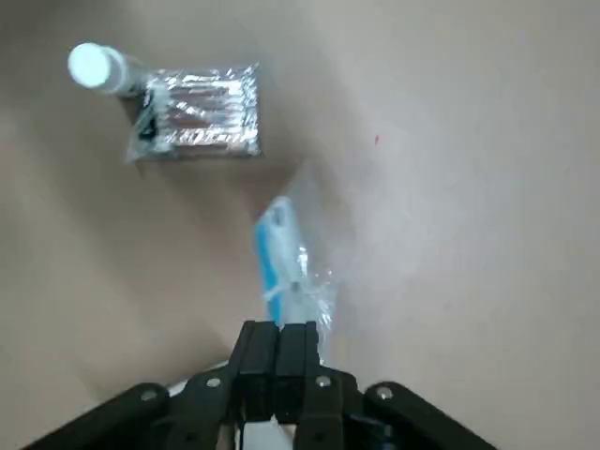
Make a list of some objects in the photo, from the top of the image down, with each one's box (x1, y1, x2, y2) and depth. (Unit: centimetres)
white bottle: [68, 42, 146, 97], 24.8 cm
clear plastic packet: [127, 65, 262, 162], 30.1 cm

